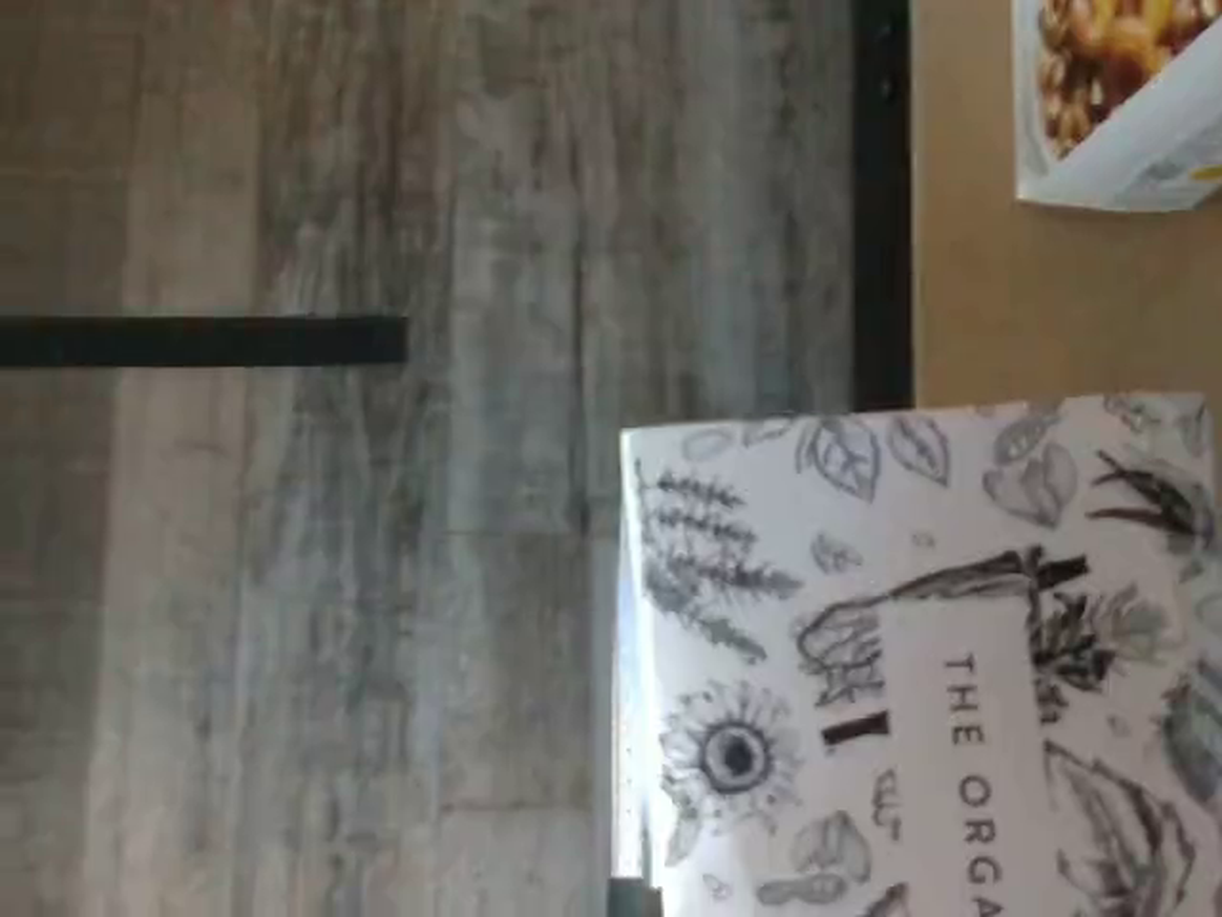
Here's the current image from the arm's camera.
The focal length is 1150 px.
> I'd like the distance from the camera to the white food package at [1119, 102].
305 mm
